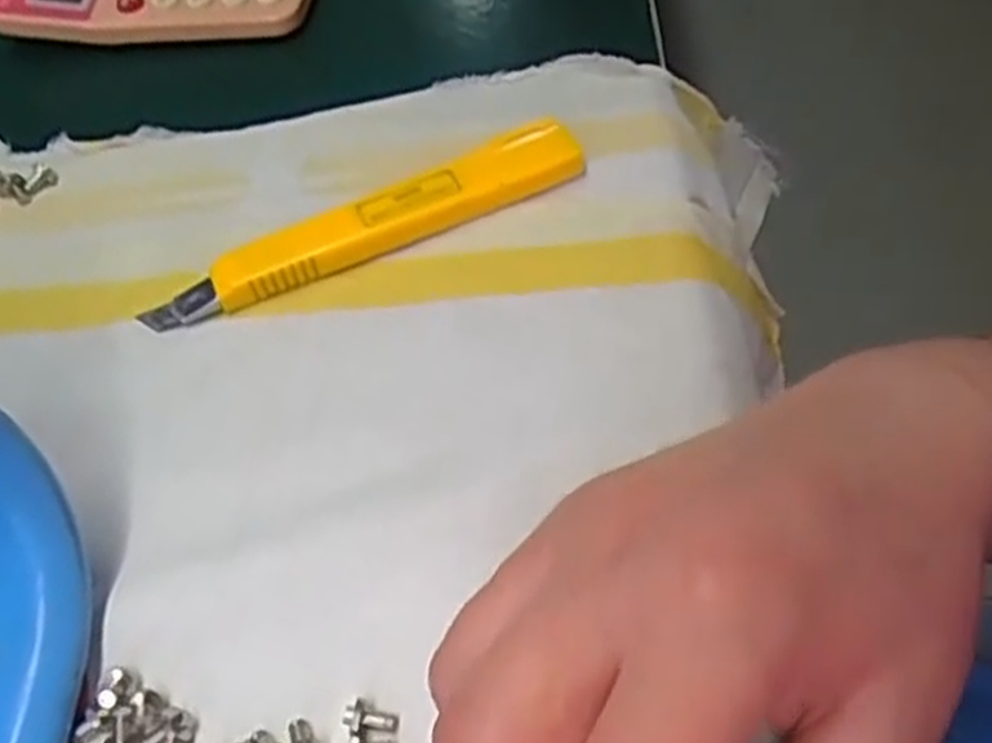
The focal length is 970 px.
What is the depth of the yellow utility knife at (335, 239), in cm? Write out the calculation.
Edge pixels: (137, 321), (579, 144)
Actual size parallel to the image plane: about 13.7 cm
Size in pixels = sqrt((579 - 137)^2 + (321 - 144)^2) = 476 px
Depth = focal length * actual size / size in pixels = 970 * 13.7 / 476 = 27.9 cm
